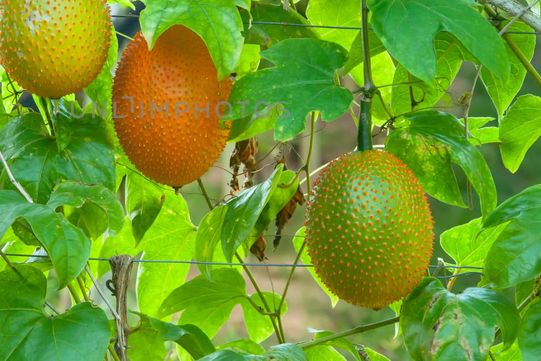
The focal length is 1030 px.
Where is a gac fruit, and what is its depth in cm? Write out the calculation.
Pixel: (170, 106)
Opposite edges: (163, 33), (178, 185)
Size in the image = sqrt((178 - 163)**2 + (185 - 33)**2) = 153 px
True size ~ 13.8 cm
Distance = focal length * true size / size in the image = 1030 * 13.8 / 153 = 92.9 cm
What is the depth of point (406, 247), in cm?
87.3
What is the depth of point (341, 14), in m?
1.123
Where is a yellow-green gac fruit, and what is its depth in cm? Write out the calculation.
Pixel: (369, 229)
Opposite edges: (360, 152), (376, 308)
Size in the image = sqrt((376 - 360)**2 + (308 - 152)**2) = 157 px
True size ~ 13.4 cm
Distance = focal length * true size / size in the image = 1030 * 13.4 / 157 = 87.9 cm
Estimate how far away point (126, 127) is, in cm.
93.4
